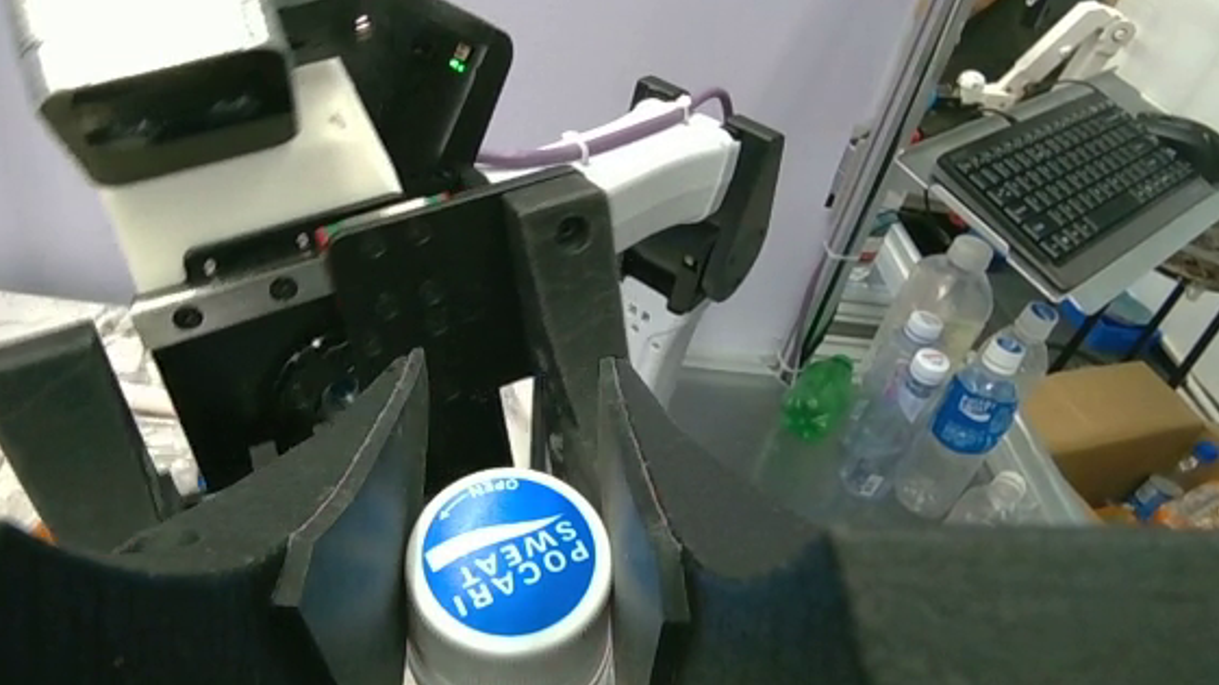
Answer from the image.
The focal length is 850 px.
grip width for the bottle at <972, 416>:
2.5 inches.
width of the blue label at <509, 542>:
0.9 inches.
depth to the blue label at <509, 542>:
4.7 inches.
